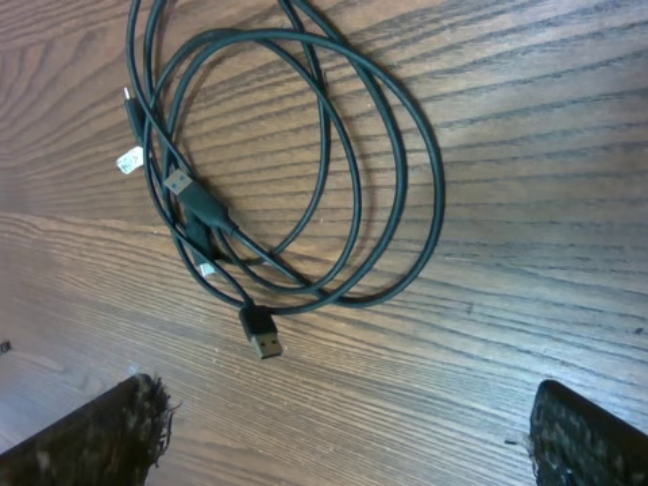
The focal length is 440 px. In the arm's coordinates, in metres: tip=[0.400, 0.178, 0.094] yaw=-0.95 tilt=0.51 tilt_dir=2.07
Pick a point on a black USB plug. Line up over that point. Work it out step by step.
Black USB plug: at (263, 335)
Spot straight below the gripper: (475, 248)
Error right in the image ≈ -0.106 m
Error up in the image ≈ -0.069 m
Image right, in the arm's axes = (cos(yaw), sin(yaw)) = (cos(-0.95), sin(-0.95)) = (0.582, -0.813)
Image up, in the arm's axes = (-sin(yaw), cos(yaw)) = (0.813, 0.582)
Move = error right × image right + error up × image up = -0.106 × (0.582, -0.813) + (-0.069) × (0.813, 0.582) = (-0.118, 0.046) m
New position = tip + move = (0.400, 0.178) + (-0.118, 0.046) = (0.282, 0.224) m
Length of the move = √((-0.118)² + 0.046²) = 0.127 m
Already lined up (within 0.02 m)? 0.127 ≥ 0.02, so no
